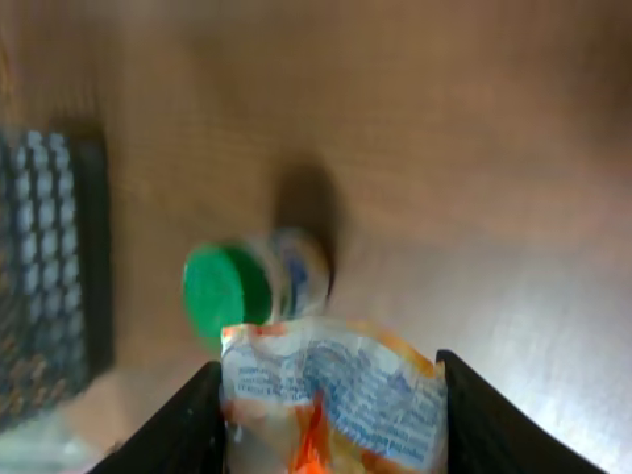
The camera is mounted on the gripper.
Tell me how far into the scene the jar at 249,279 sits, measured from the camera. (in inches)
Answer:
Approximately 9.9 in
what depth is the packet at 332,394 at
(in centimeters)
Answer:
Approximately 7.8 cm
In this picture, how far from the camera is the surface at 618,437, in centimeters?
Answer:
Approximately 20.3 cm
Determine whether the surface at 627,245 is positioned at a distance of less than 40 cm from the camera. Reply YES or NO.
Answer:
YES
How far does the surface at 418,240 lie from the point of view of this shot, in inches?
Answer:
Approximately 10.3 in
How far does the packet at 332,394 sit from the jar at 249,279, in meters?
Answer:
Approximately 0.179 m
